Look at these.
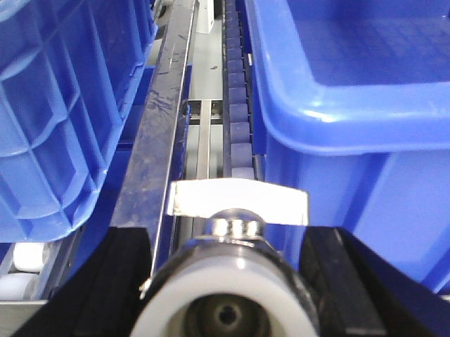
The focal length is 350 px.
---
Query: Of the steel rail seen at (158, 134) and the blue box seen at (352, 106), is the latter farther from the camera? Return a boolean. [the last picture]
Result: false
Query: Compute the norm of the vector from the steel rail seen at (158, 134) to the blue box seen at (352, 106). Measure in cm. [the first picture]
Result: 25.4
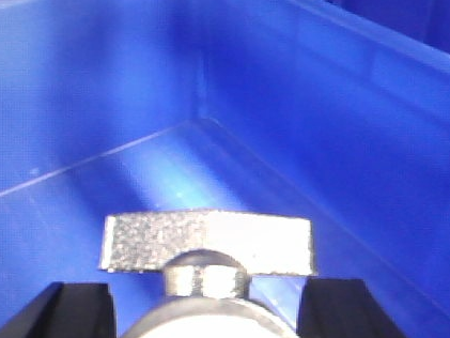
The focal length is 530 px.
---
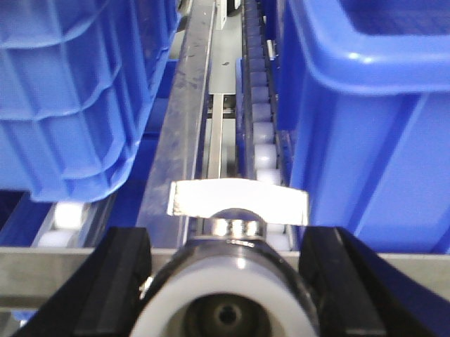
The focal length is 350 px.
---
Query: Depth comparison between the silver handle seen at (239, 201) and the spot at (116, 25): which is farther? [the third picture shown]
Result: spot at (116, 25)
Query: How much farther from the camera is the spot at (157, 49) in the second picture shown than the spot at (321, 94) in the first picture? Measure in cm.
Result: 33.4
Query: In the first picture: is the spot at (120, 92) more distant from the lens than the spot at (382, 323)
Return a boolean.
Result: true
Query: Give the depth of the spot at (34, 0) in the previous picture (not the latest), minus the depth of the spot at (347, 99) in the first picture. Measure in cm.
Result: 26.9
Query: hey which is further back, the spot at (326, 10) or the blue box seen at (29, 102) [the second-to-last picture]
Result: blue box seen at (29, 102)
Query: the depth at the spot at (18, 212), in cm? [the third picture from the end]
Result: 25.4
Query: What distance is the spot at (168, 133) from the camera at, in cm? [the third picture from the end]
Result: 35.0
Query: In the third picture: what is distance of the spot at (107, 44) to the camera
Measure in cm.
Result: 26.0
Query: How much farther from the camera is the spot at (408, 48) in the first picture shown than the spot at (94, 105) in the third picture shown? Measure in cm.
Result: 21.7
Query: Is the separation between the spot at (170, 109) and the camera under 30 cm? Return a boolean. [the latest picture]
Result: false
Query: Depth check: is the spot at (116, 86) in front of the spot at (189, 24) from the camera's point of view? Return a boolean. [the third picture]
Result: true
